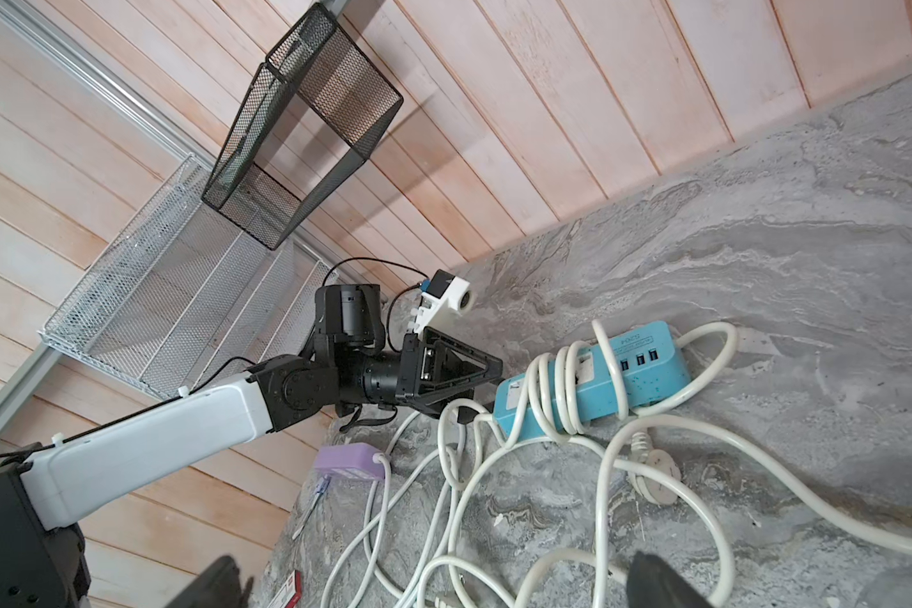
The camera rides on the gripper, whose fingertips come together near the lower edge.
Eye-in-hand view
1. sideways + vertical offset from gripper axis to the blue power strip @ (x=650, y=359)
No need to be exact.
0.16 meters right, then 0.07 meters down
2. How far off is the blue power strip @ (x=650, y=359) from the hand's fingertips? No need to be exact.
approx. 0.29 meters
